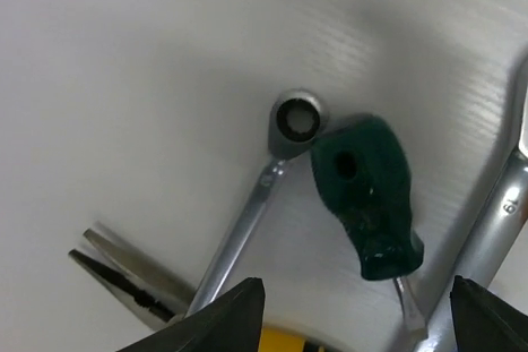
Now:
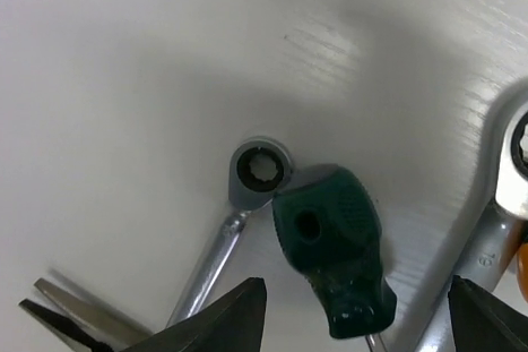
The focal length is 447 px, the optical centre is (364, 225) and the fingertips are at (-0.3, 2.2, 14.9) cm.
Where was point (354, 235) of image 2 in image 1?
[387, 178]
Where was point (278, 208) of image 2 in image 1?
[317, 152]
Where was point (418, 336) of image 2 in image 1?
[444, 284]
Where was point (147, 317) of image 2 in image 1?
[185, 268]
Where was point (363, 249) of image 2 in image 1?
[395, 193]
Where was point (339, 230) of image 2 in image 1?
[373, 172]
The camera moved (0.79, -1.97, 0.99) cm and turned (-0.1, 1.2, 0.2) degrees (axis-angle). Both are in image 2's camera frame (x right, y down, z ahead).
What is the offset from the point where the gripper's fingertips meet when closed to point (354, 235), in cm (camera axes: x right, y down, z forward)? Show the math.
In image 1: (387, 178)
Lens distortion: small
Corrected for the turn = (387, 178) rotated by (0.1, -1.2, -0.2) degrees = (377, 177)
Shift in y = 177 − 235 = -58 px
Pixels from centre = 177 − 225 = -48 px
Depth = (focal length × move down − pixels from centre × move ahead) / shift = (447 × (-1.97) − (-48) × 0.99) / (-58) = (-880.59 − (-47.52)) / (-58) = -833.07 / (-58) = 14.4 cm
Right of the camera = (x − centre x) × depth / focal length = (354 − 364) × 14.4 / 447 = -0.3 cm
Down from the camera = (y − centre y) × depth / focal length = (235 − 225) × 14.4 / 447 = 0.3 cm
From the fingertips = (right, down, depth) − fingertips = (-0.3, 0.3, 14.4) − (-0.3, 2.2, 14.9) = (0.0, -1.9, -0.5) cm
Between the fingers? maybe
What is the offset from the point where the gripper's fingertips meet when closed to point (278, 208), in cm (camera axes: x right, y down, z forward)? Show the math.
In image 1: (317, 152)
Lens distortion: small
Corrected for the turn = (317, 152) rotated by (0.1, -1.2, -0.2) degrees = (307, 151)
Shift in y = 151 − 208 = -57 px
Pixels from centre = 151 − 225 = -74 px
Depth = (focal length × move down − pixels from centre × move ahead) / shift = (447 × (-1.97) − (-74) × 0.99) / (-57) = (-880.59 − (-73.26)) / (-57) = -807.33 / (-57) = 14.2 cm
Right of the camera = (x − centre x) × depth / focal length = (278 − 364) × 14.2 / 447 = -2.7 cm
Down from the camera = (y − centre y) × depth / focal length = (208 − 225) × 14.2 / 447 = -0.5 cm
From the fingertips = (right, down, depth) − fingertips = (-2.7, -0.5, 14.2) − (-0.3, 2.2, 14.9) = (-2.4, -2.7, -0.7) cm
Between the fingers? no
